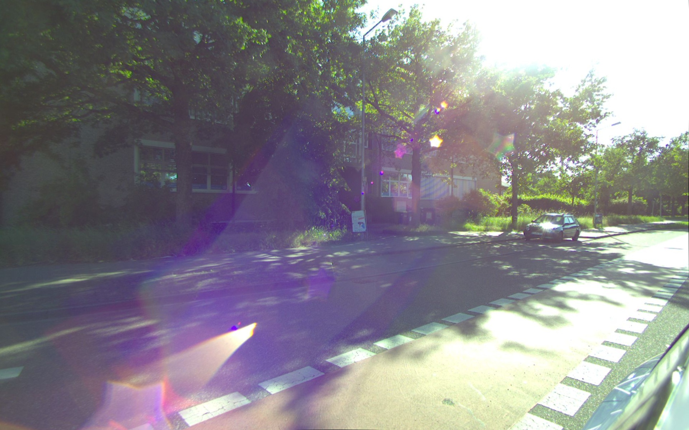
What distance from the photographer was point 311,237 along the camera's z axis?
43.6 ft

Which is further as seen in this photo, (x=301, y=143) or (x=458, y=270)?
(x=301, y=143)

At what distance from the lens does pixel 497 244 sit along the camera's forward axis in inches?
605

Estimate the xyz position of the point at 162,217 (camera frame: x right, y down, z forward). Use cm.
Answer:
(-581, 20, 1167)

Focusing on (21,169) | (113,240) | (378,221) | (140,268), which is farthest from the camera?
(378,221)

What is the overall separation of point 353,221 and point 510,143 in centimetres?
776

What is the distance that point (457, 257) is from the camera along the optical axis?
11.4 m

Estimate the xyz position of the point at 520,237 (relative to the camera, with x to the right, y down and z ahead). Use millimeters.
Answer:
(9363, 1331, 18507)

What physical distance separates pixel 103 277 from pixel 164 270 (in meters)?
1.08

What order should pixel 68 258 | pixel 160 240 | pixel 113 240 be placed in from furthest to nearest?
pixel 160 240 > pixel 113 240 > pixel 68 258

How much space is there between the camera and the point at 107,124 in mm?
16364

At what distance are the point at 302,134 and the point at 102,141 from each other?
7739 millimetres

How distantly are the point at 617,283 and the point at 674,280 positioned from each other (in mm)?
1461

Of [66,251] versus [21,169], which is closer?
[66,251]

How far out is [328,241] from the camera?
13316 mm

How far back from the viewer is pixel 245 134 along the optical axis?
1830cm

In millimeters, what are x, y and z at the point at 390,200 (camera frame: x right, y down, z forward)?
(3560, -687, 24765)

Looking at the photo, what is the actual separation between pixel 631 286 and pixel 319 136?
10857 millimetres

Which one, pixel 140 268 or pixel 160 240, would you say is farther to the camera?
pixel 160 240

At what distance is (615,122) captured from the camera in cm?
2978

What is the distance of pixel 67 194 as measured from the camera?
10416 mm

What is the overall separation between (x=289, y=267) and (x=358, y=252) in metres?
3.28

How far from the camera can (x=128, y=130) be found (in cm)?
1689
